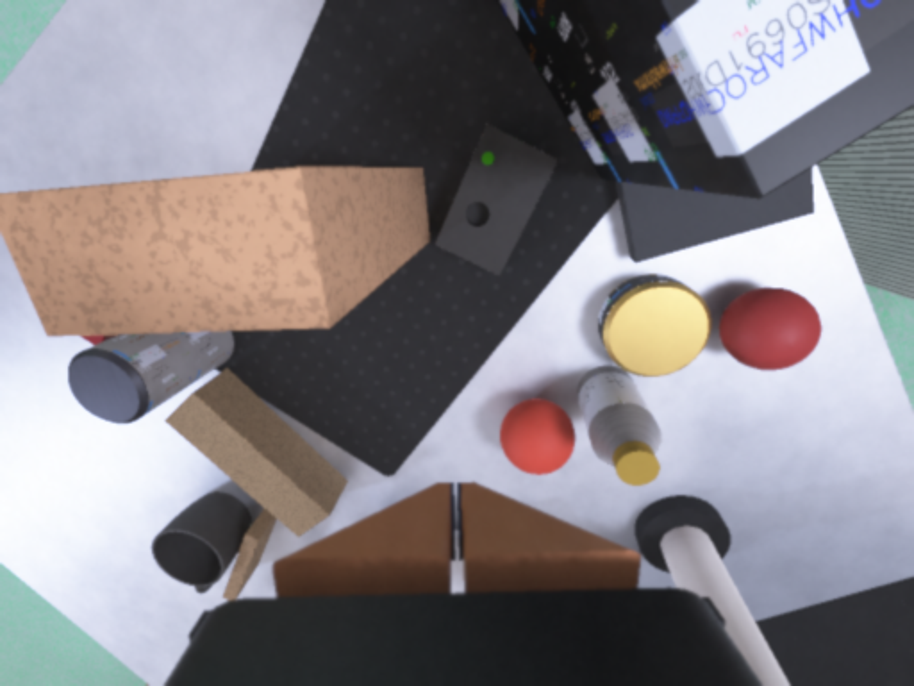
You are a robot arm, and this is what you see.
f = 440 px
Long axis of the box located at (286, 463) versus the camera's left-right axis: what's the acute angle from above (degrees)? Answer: 49
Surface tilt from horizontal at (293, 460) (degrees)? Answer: 90
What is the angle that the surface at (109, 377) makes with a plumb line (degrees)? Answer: 90
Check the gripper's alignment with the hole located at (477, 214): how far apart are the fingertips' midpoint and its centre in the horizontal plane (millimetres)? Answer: 53
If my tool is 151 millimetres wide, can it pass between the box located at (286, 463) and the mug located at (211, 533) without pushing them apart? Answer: no
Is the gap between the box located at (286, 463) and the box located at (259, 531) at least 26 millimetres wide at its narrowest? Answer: yes
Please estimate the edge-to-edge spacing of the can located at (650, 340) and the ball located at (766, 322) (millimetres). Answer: 8
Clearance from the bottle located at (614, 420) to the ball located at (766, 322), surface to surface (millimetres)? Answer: 76
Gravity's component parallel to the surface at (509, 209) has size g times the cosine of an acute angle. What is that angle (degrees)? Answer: 90
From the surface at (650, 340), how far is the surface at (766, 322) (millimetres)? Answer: 80
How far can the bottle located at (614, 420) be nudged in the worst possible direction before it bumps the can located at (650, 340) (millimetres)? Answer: 9
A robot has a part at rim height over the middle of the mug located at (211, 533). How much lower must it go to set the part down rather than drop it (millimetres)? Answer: 65
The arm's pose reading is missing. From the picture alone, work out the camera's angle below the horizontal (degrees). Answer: 67
